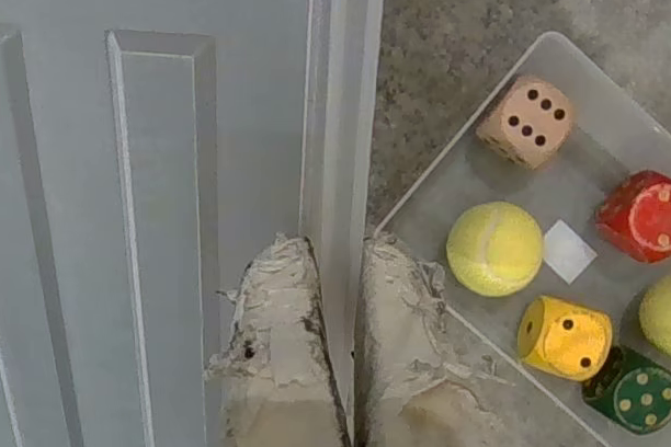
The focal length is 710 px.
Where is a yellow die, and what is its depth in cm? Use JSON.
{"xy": [565, 330], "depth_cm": 48.2}
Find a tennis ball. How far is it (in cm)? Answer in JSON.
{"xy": [497, 239], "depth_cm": 46.8}
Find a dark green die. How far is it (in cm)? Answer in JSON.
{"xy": [634, 387], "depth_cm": 48.7}
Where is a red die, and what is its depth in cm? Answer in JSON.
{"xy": [648, 215], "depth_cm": 47.2}
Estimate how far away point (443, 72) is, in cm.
51.6
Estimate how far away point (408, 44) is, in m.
0.514
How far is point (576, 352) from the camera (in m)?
0.483
